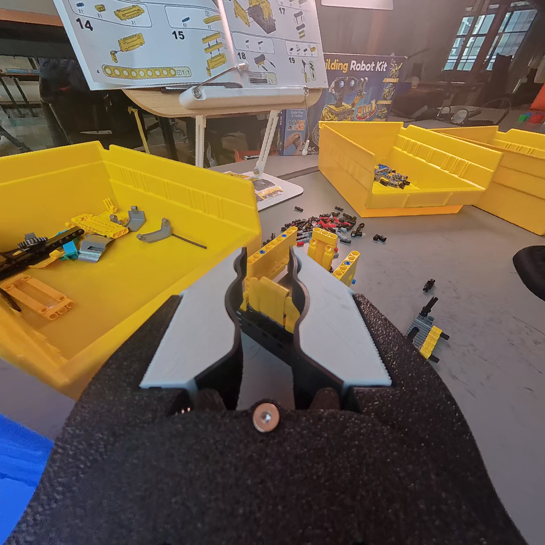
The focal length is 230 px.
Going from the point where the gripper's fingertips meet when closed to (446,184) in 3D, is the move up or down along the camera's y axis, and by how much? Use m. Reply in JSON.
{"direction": "up", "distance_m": 0.152}

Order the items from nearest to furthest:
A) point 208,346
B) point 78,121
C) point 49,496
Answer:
point 49,496 < point 208,346 < point 78,121

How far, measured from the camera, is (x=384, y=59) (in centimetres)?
57.5

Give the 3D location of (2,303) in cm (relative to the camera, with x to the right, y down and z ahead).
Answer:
(-25.4, 2.9, 21.5)

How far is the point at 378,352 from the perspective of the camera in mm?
72

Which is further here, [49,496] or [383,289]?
[383,289]

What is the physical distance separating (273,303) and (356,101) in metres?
0.70

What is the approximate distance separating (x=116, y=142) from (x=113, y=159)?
6.704 feet

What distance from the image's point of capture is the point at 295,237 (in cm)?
22.5

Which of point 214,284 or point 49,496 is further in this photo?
point 214,284

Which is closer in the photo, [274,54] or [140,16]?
[140,16]

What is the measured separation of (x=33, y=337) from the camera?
0.19 m

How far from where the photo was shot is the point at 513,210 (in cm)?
38.5

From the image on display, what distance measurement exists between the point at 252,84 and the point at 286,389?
386mm

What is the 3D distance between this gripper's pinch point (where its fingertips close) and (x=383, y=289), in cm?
17.6

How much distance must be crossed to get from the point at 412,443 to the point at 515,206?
52.0 cm

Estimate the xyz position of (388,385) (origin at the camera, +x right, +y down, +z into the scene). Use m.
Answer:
(0.032, 0.031, 0.063)

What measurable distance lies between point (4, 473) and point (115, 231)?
10.03 inches

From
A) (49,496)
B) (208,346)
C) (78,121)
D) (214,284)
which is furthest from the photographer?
(78,121)

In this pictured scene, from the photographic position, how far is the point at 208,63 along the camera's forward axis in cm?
27.2

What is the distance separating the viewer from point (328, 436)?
4.9 cm

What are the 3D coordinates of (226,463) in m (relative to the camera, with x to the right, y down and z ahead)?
(-0.009, 0.038, 0.045)

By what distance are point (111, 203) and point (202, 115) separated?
200mm

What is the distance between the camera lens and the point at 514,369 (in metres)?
0.20

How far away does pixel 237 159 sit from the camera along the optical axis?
211.4 centimetres

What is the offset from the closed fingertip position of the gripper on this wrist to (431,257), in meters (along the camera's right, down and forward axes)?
(0.220, -0.007, 0.164)

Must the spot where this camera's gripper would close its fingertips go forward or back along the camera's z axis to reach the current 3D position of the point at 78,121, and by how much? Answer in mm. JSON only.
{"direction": "forward", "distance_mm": 1605}
